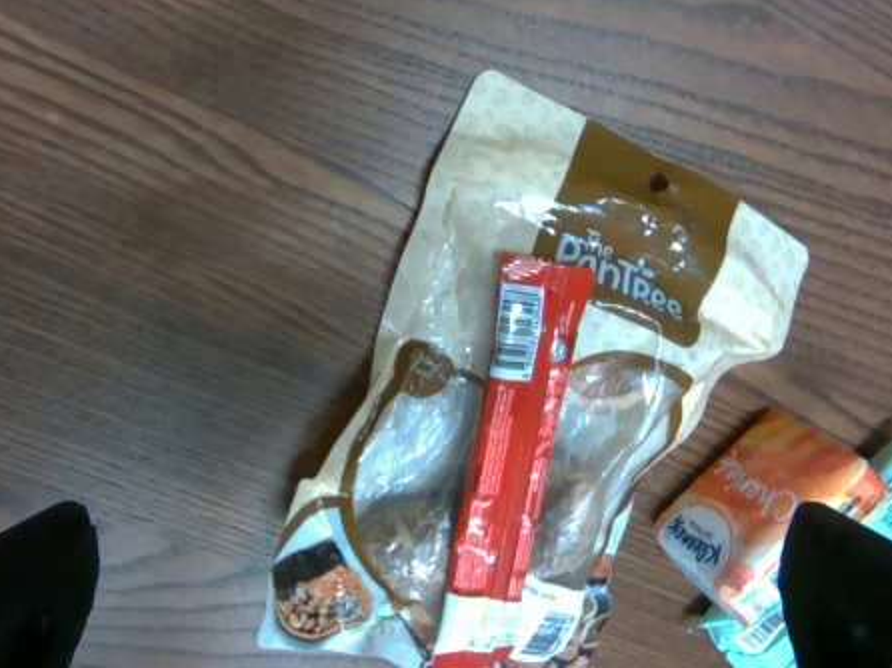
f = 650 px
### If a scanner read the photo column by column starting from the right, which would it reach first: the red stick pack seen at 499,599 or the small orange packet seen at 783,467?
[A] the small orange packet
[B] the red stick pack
A

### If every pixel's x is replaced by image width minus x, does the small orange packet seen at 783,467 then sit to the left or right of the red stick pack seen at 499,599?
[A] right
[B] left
B

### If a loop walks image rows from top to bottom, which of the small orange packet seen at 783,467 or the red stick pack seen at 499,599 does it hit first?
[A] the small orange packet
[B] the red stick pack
A

